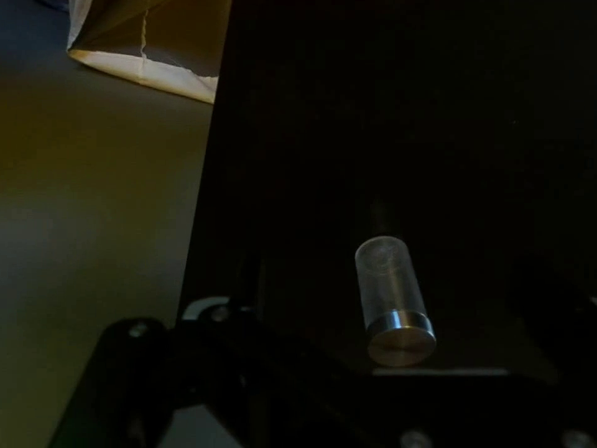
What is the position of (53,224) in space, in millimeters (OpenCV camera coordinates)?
(-332, 1, 618)

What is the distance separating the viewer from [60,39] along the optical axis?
955 millimetres

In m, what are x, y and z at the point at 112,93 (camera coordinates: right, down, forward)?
(-0.359, -0.252, 0.884)

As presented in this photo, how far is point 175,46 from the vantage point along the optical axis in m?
0.98

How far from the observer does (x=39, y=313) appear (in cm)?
52.5

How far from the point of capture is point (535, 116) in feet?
0.96

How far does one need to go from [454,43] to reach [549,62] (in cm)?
6.0

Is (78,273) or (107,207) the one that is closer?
(78,273)

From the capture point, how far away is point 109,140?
78.0cm

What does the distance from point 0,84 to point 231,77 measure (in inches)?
28.34

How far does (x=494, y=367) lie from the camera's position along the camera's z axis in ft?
1.44

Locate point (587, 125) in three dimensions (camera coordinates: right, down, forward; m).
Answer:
(0.187, -0.064, 0.297)

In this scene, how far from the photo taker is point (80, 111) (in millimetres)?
809

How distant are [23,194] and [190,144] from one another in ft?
1.01

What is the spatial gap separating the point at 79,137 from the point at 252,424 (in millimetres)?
774

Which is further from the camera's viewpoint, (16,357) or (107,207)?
(107,207)

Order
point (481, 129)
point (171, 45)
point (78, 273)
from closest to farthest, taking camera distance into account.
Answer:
1. point (481, 129)
2. point (78, 273)
3. point (171, 45)

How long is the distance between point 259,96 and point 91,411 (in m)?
0.23

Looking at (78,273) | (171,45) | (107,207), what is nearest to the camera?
(78,273)

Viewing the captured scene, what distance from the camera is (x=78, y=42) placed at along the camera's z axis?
90.1 cm

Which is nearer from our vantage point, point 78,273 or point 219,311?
point 219,311

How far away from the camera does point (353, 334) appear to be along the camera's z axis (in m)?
0.42

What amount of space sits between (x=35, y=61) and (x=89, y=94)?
0.13 m
